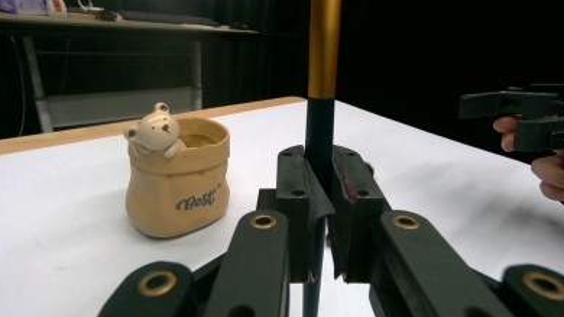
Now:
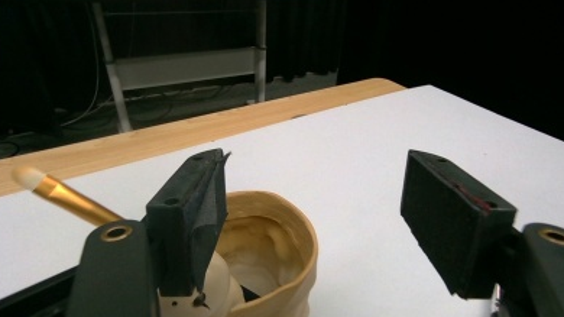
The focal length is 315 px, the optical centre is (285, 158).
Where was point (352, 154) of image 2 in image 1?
[265, 134]
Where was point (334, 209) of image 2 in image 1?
[250, 160]
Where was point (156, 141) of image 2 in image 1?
[109, 131]
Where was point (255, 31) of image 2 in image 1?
[189, 71]
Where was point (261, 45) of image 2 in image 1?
[196, 85]
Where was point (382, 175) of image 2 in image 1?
[286, 144]
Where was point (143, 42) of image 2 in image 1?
[77, 80]
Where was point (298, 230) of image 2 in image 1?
[218, 135]
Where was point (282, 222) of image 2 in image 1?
[210, 135]
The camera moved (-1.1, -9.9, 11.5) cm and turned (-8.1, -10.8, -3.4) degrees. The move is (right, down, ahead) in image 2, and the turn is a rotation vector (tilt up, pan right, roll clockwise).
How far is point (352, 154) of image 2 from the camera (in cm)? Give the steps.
In image 1: (265, 134)
Lens distortion: small
With the camera's turn undone = (265, 134) rotated by (8.1, 10.8, 3.4) degrees = (328, 89)
Shift in y = 89 - 154 = -65 px
Pixels from centre = 89 - 158 = -69 px
Depth = (focal length * move down - pixels from centre * move ahead) / shift = (315 * (-9.9) - (-69) * 11.5) / (-65) = (-3118.5 - (-793.5)) / (-65) = -2325 / (-65) = 35.8 cm
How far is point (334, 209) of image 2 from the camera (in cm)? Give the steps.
In image 1: (250, 160)
Lens distortion: small
With the camera's turn undone = (250, 160) rotated by (8.1, 10.8, 3.4) degrees = (311, 115)
Shift in y = 115 - 209 = -94 px
Pixels from centre = 115 - 158 = -43 px
Depth = (focal length * move down - pixels from centre * move ahead) / shift = (315 * (-9.9) - (-43) * 11.5) / (-94) = (-3118.5 - (-494.5)) / (-94) = -2624 / (-94) = 27.9 cm
